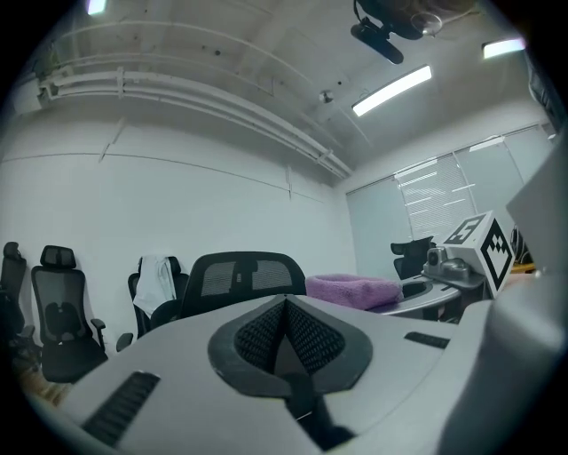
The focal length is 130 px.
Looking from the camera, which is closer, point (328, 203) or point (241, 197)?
point (241, 197)

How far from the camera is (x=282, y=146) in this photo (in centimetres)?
224.9

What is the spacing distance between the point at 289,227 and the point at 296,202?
48.3 cm

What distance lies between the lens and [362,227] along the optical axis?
2.353 m

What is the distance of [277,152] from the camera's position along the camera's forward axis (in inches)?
83.36

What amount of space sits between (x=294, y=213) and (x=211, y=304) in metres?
1.789

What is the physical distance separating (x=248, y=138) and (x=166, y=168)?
1.283m

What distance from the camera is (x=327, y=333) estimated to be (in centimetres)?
5.8

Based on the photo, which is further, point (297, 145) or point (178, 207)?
point (297, 145)

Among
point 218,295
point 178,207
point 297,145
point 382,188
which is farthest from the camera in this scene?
point 382,188

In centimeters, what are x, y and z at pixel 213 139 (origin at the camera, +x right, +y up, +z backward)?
(-92.8, 119.8, -145.4)

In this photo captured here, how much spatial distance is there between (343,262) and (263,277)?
2.434m

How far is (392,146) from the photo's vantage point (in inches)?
73.40

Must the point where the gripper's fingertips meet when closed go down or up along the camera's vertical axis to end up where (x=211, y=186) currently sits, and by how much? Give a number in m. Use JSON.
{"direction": "up", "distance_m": 0.534}

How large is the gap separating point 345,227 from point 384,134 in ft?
6.842

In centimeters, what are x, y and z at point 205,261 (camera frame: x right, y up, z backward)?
(-19.6, -8.0, -30.4)

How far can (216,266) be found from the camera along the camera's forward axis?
324 mm

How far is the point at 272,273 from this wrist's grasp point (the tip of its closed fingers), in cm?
30.3

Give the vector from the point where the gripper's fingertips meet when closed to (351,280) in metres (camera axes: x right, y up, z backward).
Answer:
(0.067, -0.003, -0.025)

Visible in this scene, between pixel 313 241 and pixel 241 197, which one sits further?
pixel 313 241

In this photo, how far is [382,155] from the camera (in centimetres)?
202.9

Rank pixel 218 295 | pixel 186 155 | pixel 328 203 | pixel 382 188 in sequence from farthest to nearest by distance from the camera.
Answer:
pixel 328 203 > pixel 382 188 > pixel 186 155 > pixel 218 295

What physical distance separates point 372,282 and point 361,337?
0.092 m

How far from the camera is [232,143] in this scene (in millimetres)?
1623

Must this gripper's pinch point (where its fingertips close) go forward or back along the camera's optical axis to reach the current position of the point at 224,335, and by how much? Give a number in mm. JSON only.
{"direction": "back", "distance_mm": 61}

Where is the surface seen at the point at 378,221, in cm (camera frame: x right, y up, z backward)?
(169.9, 14.3, -211.5)

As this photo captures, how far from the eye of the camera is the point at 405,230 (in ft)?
5.708
